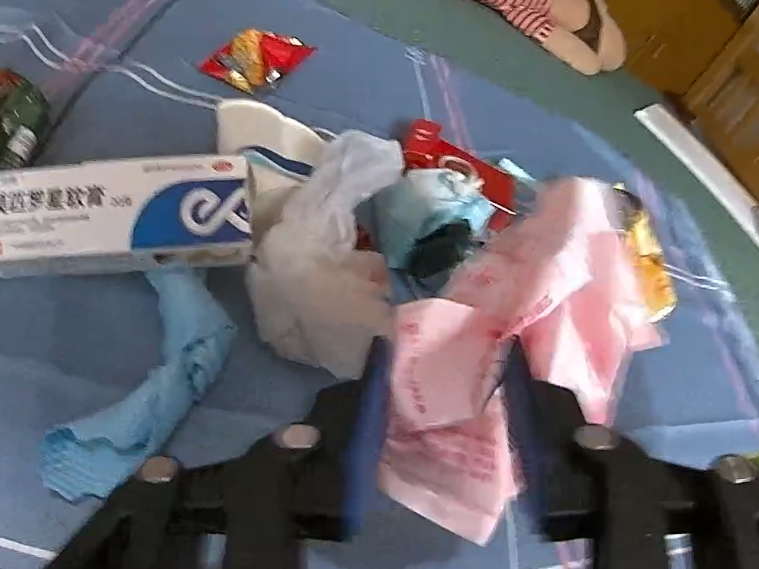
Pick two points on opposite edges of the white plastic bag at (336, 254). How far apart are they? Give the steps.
Real size ≈ 6.0 cm
Edges: (252, 249), (382, 257)
Apparent size = sqrt((382 - 252)^2 + (257 - 249)^2) = 130 px
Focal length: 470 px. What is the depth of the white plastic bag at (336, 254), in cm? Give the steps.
Distance = focal length * real size / apparent size = 470 * 6.0 / 130 = 21.7 cm
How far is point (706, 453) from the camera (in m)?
0.334
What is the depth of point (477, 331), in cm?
12.1
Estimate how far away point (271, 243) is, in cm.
19.6
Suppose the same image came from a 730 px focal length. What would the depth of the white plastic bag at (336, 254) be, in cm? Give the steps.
Distance = focal length * real size / apparent size = 730 * 6.0 / 130 = 33.7 cm
